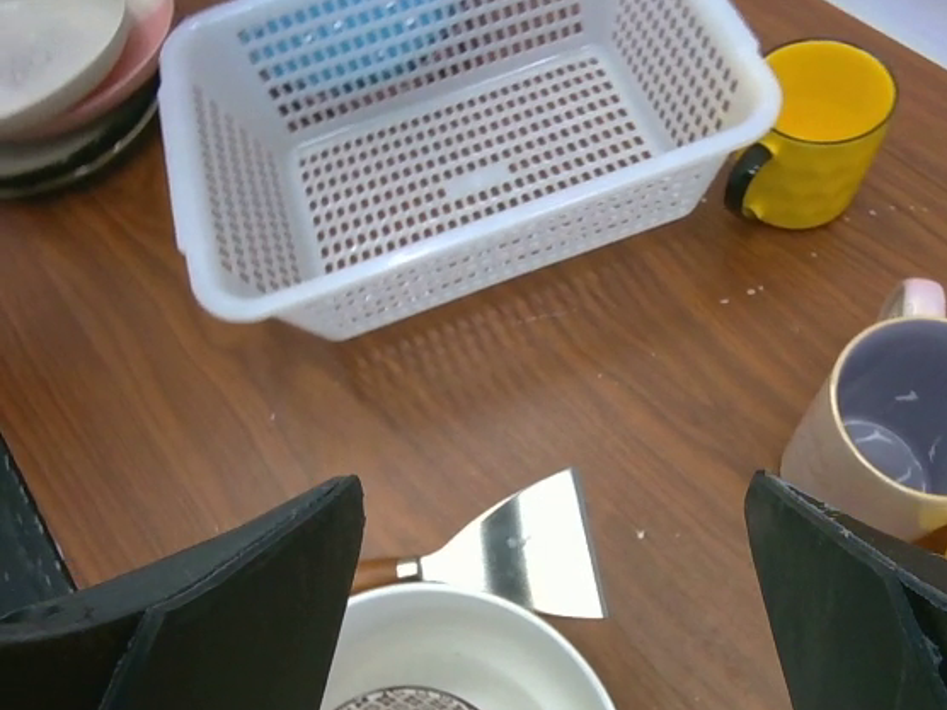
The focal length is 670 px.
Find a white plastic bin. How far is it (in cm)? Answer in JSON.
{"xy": [384, 152], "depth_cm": 51.9}
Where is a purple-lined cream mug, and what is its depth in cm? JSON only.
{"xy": [922, 424], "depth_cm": 34.9}
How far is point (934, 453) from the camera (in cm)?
35.0
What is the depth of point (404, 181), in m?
0.506
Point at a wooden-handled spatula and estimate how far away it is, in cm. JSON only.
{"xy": [523, 552], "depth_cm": 38.7}
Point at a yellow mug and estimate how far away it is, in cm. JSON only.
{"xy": [796, 177], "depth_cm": 40.5}
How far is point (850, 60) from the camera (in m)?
0.406
